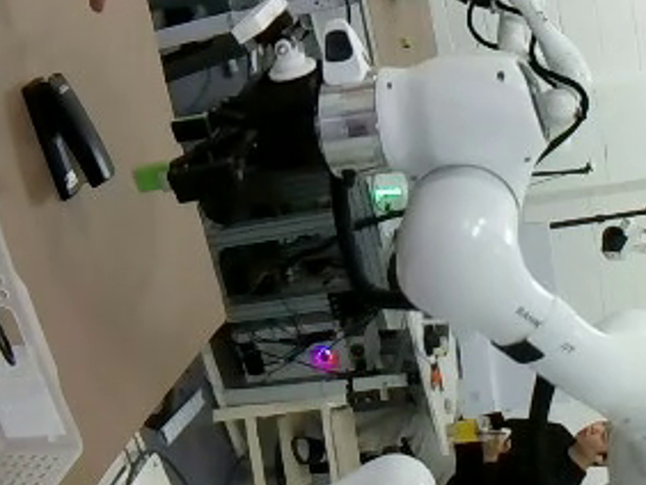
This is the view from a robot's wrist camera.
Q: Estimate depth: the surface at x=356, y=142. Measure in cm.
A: About 65.4 centimetres from the camera.
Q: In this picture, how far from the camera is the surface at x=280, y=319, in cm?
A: I'd estimate 297.1 centimetres.
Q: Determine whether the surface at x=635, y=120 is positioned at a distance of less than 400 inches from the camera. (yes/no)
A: yes
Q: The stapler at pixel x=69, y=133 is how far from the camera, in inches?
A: Its depth is about 29.9 inches.
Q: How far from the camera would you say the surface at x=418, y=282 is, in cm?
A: It's 64.1 centimetres away.
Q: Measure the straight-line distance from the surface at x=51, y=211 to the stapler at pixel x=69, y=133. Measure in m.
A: It comes to 0.077 metres.
